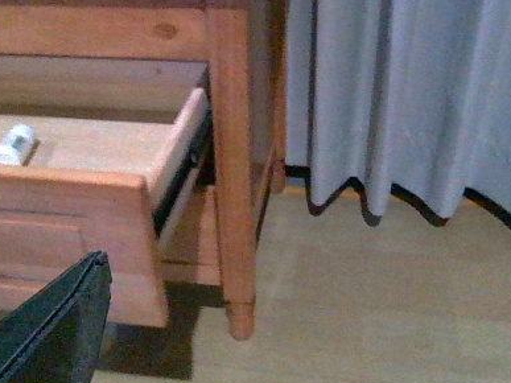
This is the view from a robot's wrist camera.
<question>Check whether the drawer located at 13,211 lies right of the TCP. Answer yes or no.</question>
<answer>no</answer>
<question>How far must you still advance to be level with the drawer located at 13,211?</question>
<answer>The fingertips would draw level with the drawer located at 13,211 after a forward move of 0.228 m.</answer>
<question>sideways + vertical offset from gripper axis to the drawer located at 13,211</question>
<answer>To line the gripper up with the drawer located at 13,211 in its own frame, it should move 0.199 m left and 0.156 m down.</answer>
